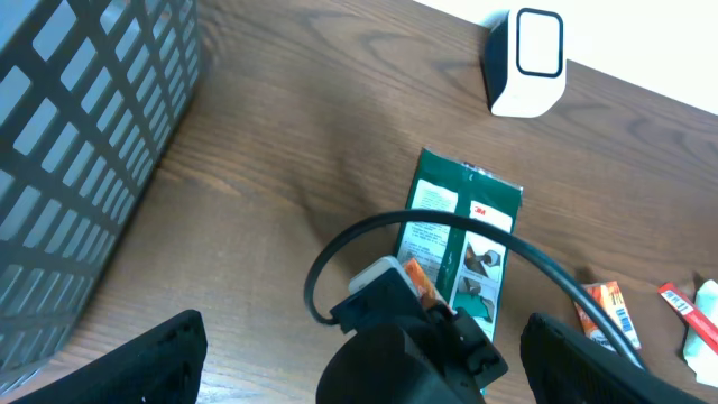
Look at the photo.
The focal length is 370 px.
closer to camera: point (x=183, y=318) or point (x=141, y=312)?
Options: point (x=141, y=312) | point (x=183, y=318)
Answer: point (x=183, y=318)
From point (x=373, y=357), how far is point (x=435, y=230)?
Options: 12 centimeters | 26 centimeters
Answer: 26 centimeters
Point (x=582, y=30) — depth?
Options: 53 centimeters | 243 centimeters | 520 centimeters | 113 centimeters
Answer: 53 centimeters
